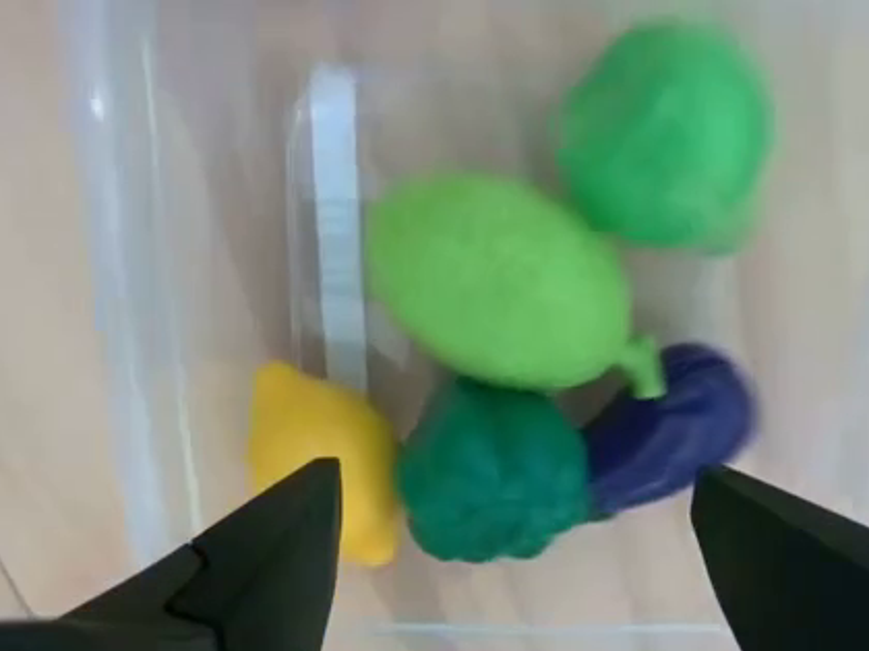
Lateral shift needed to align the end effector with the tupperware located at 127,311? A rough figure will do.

Maybe 109 mm to the left.

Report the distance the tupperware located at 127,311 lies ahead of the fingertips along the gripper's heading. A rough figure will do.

About 101 mm, forward only.

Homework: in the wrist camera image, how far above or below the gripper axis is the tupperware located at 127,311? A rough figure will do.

Moving 4 mm up aligns it.

